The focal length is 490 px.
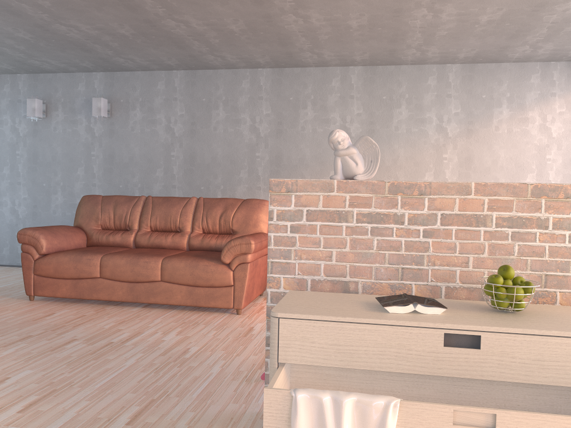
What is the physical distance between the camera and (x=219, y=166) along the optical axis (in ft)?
19.2

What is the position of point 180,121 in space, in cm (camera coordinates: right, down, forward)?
(-126, -111, 594)

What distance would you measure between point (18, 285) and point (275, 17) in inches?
148

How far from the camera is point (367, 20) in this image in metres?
4.12

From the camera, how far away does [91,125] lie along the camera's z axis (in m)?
6.14

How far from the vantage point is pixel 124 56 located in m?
5.38

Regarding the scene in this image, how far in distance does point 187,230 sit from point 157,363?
2.11 metres

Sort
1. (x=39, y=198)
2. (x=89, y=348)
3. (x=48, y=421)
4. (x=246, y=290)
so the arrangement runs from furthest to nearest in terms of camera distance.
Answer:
(x=39, y=198) → (x=246, y=290) → (x=89, y=348) → (x=48, y=421)

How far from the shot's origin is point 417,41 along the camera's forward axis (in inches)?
182

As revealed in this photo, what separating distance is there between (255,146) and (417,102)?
1.89 metres

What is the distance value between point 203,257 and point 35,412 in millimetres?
2134

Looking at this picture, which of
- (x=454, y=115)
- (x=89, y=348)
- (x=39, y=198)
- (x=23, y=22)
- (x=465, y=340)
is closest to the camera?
(x=465, y=340)

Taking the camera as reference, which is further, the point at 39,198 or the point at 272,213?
the point at 39,198

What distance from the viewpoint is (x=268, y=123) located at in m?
5.75

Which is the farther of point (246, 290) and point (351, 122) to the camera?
point (351, 122)

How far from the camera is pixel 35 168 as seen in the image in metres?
6.30

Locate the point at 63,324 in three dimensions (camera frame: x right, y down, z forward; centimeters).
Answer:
(-165, 82, 368)

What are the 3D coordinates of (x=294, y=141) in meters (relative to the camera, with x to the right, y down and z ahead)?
(0.10, -0.83, 5.70)

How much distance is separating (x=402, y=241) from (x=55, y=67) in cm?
542

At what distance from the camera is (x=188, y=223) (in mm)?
4856

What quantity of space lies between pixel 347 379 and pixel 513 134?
14.6ft

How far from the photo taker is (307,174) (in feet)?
18.6

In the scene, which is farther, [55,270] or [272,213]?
[55,270]
